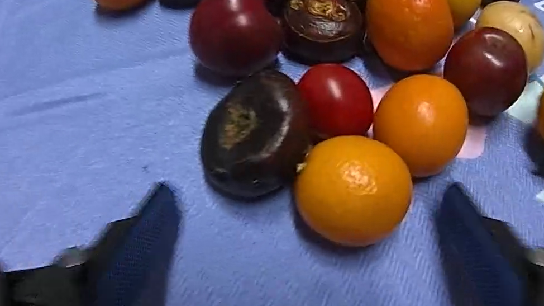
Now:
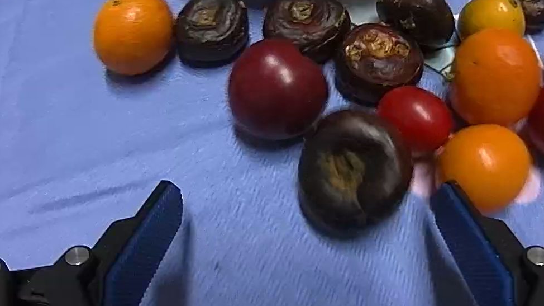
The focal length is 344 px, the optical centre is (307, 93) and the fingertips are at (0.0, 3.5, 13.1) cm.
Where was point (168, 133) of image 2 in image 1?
[134, 56]
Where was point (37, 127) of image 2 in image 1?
[28, 50]
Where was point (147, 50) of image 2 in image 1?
out of view
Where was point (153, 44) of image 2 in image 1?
out of view
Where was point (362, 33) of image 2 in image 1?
out of view
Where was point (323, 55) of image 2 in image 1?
[280, 4]
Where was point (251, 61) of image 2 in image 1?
out of view
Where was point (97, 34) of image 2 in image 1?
out of view
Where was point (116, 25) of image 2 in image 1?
out of view
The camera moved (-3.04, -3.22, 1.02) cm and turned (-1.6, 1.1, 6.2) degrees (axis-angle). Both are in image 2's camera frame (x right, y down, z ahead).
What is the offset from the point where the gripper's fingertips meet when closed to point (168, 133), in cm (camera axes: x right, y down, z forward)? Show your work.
Match in image 1: (134, 56)
Lens distortion: noticeable, but triangulation still works here
With the camera's turn undone = (134, 56) rotated by (1.6, -1.1, -6.2) degrees = (122, 65)
Disparity in y = 65 − 133 = -68 px
Pixels from centre = 65 − 93 = -28 px
Depth = (focal length × move down − pixels from centre × move ahead) ÷ disparity = (344 × (-3.22) − (-28) × 1.02) ÷ (-68) = (-1107.68 − (-28.56)) ÷ (-68) = -1079.12 ÷ (-68) = 15.9 cm
Right of the camera ≈ -6.9 cm
Down from the camera ≈ 2.0 cm
Offset = (right, down, depth) − fingertips = (-6.9, 2.0, 15.9) − (0.0, 3.5, 13.1) = (-6.9, -1.5, 2.8) cm
Between the fingers? no
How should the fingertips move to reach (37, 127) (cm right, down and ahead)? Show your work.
Match in image 1: (28, 50)
Lens distortion: too large to triangulate
Depth ≈ 15.2 cm
Right of the camera ≈ -15.6 cm
Down from the camera ≈ 2.0 cm
Offset = (right, down, depth) − fingertips = (-15.6, 2.0, 15.2) − (0.0, 3.5, 13.1) = (-15.6, -1.5, 2.1) cm
Between the fingers? no
